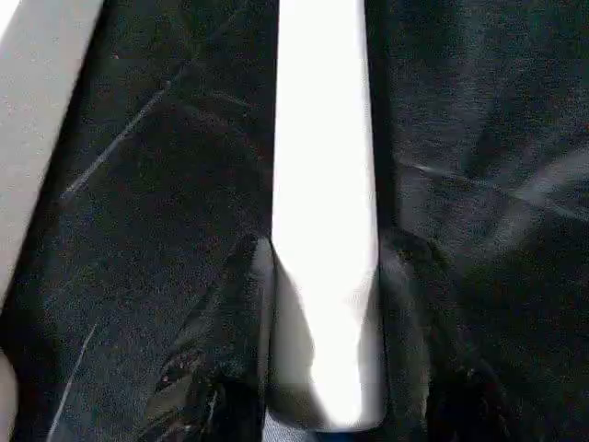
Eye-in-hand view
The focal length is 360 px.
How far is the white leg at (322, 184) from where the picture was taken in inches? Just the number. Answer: 4
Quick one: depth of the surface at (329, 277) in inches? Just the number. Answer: 4
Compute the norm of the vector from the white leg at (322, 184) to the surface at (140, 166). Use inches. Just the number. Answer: 3
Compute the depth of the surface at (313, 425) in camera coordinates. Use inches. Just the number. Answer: 3
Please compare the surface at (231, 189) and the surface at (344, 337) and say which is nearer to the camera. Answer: surface at (344, 337)
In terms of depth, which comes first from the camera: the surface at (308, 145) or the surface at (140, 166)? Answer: surface at (308, 145)
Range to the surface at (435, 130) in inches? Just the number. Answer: 5
